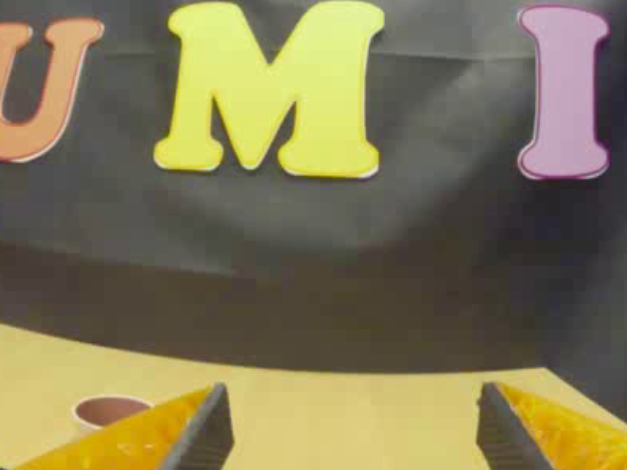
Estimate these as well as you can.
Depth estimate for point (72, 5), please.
80.1 centimeters
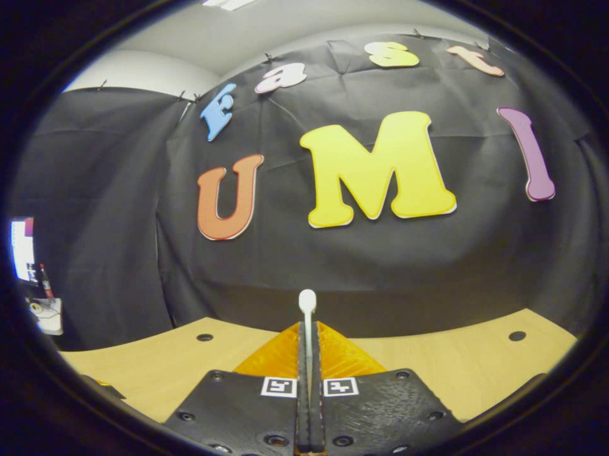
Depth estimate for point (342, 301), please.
46.4 centimeters
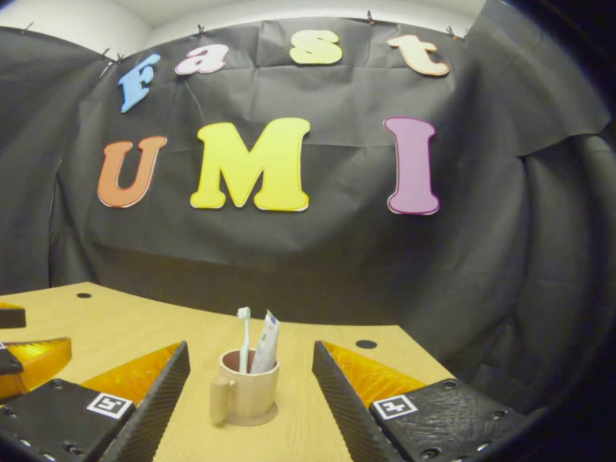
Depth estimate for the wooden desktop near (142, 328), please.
47.9 centimeters
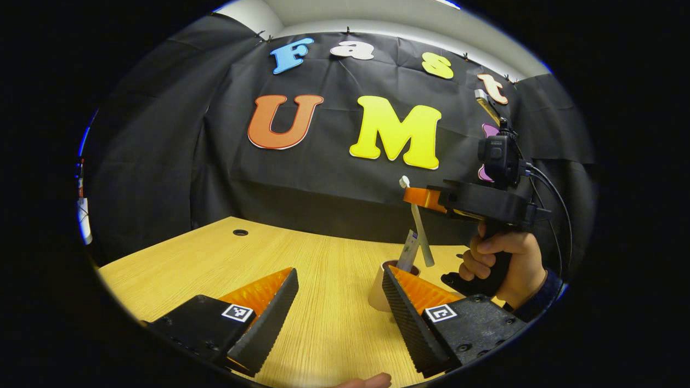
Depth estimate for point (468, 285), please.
13.8 centimeters
